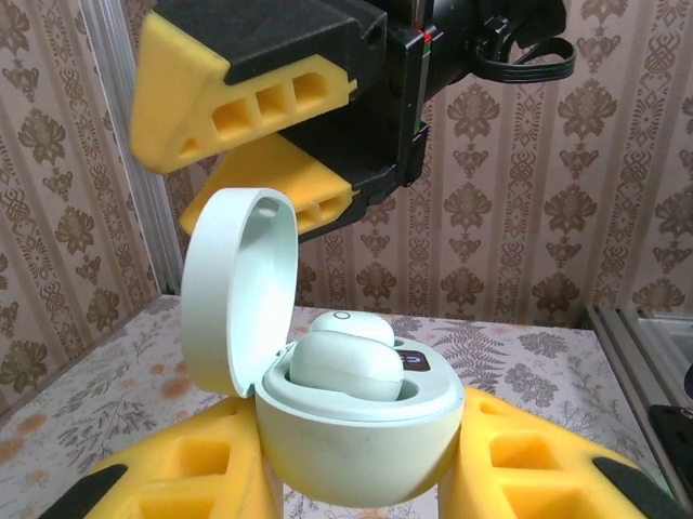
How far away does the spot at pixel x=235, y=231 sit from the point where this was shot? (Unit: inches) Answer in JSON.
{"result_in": 2.6}
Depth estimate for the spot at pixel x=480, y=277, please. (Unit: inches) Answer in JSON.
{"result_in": 26.2}
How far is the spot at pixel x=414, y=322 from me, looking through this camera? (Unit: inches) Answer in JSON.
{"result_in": 25.0}
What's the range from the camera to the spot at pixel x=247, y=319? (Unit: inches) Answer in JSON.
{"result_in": 3.7}
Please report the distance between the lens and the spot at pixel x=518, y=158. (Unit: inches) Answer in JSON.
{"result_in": 22.8}
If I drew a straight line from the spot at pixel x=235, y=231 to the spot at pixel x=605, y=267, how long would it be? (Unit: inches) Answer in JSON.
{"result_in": 26.5}
